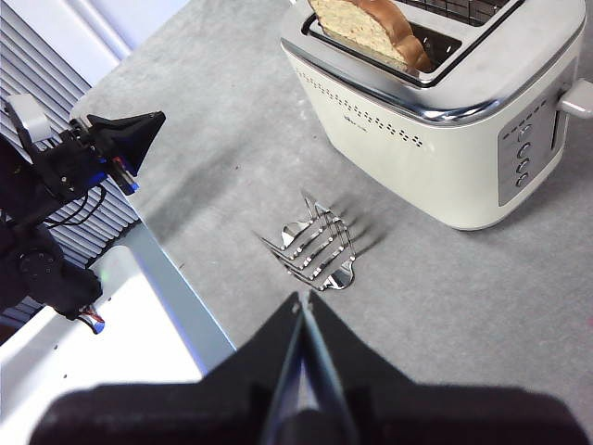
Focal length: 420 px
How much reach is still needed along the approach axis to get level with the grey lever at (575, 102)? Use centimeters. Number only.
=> 20.7
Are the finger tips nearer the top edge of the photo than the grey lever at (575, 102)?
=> no
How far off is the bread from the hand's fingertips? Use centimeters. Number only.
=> 25.3
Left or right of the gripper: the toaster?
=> right
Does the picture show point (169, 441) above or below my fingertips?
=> below
